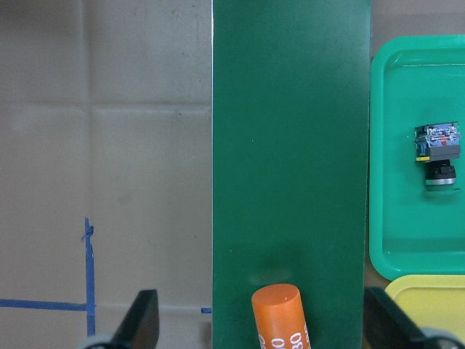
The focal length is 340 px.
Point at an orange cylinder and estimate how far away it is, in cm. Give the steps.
Location: (277, 303)
Edge pixels: (255, 323), (304, 314)
Span in pixels = sqrt((304 - 255)^2 + (323 - 314)^2) = 50 px
Real span: about 4.5 cm
Distance from the camera = focal length * real span / span in pixels = 340 * 4.5 / 50 = 30.6 cm
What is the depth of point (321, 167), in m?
0.320
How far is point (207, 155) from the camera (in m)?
0.394
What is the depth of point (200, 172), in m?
0.396
